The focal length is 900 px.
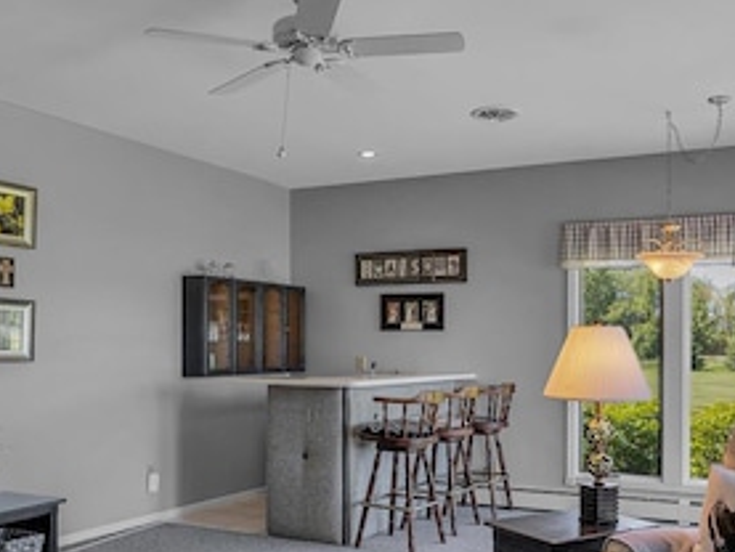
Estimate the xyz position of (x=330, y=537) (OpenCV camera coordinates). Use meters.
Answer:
(-0.23, 1.64, 5.50)

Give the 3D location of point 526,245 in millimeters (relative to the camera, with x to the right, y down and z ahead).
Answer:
(1225, -224, 6820)

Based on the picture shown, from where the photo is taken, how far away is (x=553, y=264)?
6.70 m

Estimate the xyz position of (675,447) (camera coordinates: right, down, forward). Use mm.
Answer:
(2180, 1211, 6140)

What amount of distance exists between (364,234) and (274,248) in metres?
0.78

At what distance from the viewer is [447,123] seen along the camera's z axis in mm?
5628

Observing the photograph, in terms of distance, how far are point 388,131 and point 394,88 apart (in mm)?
939

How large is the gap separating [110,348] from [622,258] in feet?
11.7

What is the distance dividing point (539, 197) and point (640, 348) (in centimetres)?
137

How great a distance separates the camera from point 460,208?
712cm

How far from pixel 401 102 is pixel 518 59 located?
97cm

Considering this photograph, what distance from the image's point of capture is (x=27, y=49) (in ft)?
14.3

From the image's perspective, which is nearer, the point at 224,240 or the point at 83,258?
the point at 83,258

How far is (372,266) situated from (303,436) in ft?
6.87

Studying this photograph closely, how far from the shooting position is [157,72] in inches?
184

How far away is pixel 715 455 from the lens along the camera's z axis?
237 inches

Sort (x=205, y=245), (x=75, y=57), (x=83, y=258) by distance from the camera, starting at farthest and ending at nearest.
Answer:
(x=205, y=245) > (x=83, y=258) > (x=75, y=57)

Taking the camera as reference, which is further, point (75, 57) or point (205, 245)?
point (205, 245)

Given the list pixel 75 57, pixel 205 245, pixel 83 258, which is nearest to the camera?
pixel 75 57

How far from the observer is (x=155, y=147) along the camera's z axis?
6.32 m

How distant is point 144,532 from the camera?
585 cm

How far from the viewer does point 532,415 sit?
6664mm
